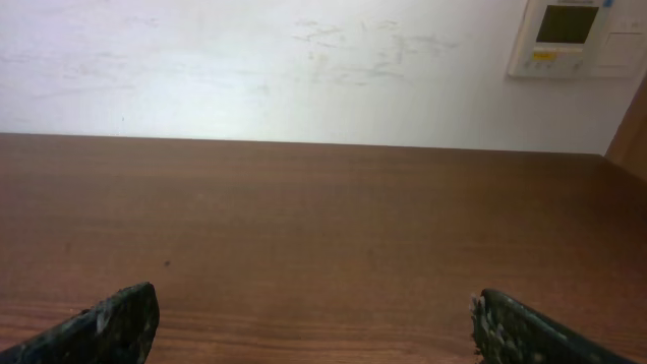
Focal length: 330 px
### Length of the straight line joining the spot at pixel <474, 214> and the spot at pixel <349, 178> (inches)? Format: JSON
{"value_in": 7.2}

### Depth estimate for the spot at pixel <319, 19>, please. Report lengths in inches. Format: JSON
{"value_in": 20.7}

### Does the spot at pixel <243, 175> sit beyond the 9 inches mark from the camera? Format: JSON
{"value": true}

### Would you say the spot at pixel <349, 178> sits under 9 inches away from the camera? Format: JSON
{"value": false}

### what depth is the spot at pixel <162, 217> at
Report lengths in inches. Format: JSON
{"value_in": 16.0}

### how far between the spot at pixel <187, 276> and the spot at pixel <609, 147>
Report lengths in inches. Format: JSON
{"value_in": 30.1}

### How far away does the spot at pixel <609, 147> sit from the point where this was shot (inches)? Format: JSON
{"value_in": 24.9}

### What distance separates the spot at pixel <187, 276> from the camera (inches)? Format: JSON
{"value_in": 12.7}

